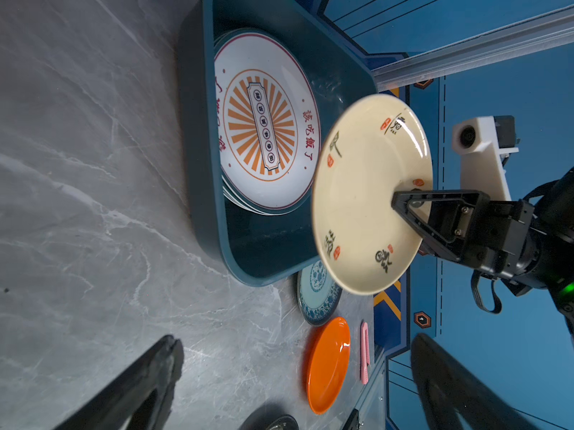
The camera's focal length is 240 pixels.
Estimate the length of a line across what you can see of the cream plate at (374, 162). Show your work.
Actual span ≈ 15.0 cm
Edge pixels: (350, 291), (391, 96)
Span in the image = √((391 - 350)² + (291 - 96)²) = 199 px
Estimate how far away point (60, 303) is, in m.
0.165
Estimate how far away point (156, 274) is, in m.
0.213
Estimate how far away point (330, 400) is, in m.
0.452
